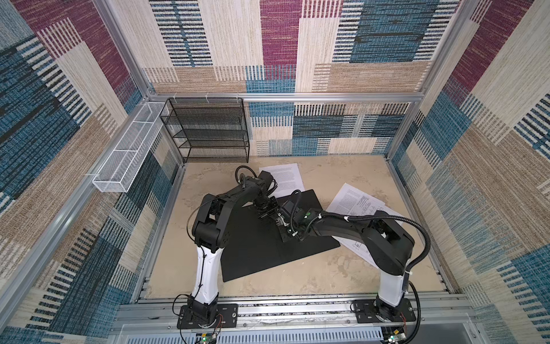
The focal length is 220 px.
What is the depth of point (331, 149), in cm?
125.0
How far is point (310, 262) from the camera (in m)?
0.868
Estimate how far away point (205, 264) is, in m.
0.595
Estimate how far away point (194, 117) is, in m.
1.058
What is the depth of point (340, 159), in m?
1.220
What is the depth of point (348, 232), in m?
0.563
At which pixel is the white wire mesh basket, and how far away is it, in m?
(120, 172), 0.720 m
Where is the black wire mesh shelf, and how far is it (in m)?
(203, 130), 1.126 m
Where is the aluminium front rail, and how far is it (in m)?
(435, 313), 0.752 m
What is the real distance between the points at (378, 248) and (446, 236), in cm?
58.8
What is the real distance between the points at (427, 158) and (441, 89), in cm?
28.2
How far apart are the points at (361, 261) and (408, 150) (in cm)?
62.5
